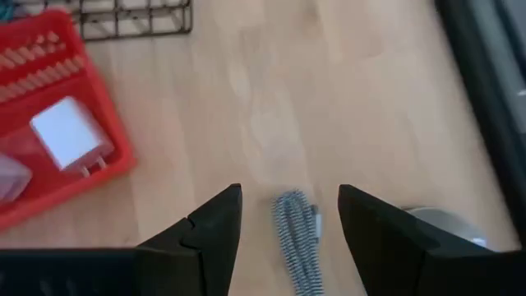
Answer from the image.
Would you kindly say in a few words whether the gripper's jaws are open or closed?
They are open
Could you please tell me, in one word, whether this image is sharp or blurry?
Blurry
How far left/right must the TCP travel to sit in line with the point at [70, 135]? Measure in m.
left 0.145 m
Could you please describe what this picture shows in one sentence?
A black gripper is above a light wooden surface with a grey, patterned strip-like object between its jaws, a red basket holding pale objects at the left, part of a black wire rack at the top, and a round silvery object at the lower right.
